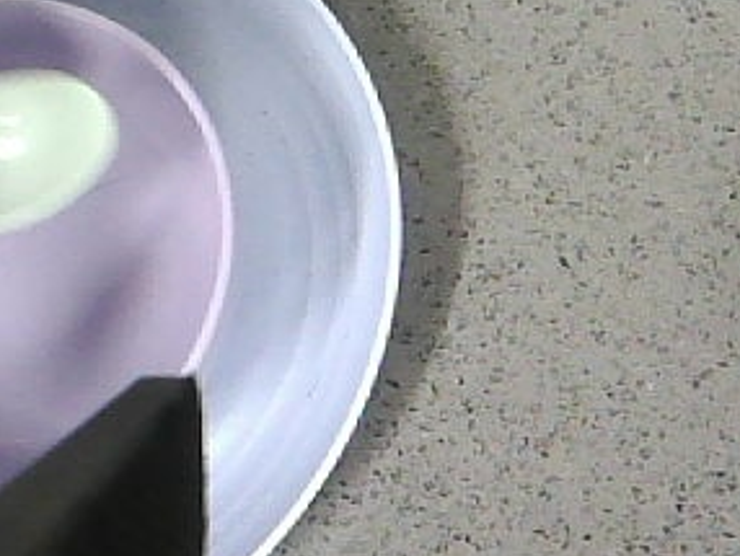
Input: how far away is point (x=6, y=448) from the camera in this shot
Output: Somewhere near 36.0 centimetres.
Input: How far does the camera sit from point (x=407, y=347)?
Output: Close to 35.8 centimetres.
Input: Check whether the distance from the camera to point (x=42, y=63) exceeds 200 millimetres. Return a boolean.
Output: true
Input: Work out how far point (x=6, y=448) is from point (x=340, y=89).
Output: Roughly 13.0 centimetres in a straight line.
